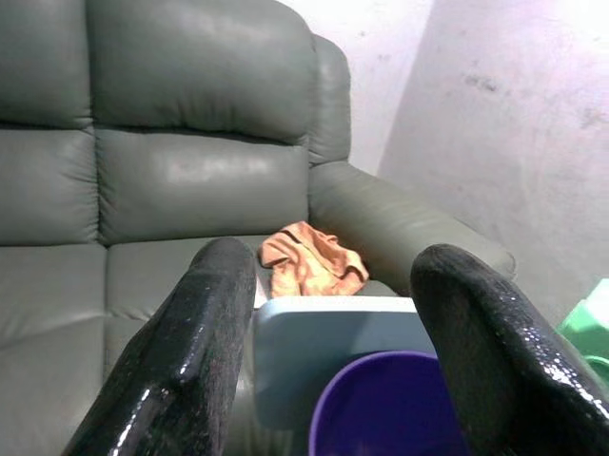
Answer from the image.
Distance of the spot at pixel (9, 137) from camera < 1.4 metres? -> Yes
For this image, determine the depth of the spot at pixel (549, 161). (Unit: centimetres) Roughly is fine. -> Roughly 107 centimetres.
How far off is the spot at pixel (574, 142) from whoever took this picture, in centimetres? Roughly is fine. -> 102 centimetres or so.
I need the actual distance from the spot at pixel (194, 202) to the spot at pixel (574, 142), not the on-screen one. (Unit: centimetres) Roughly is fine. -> About 99 centimetres apart.
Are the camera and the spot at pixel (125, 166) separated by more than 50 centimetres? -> Yes
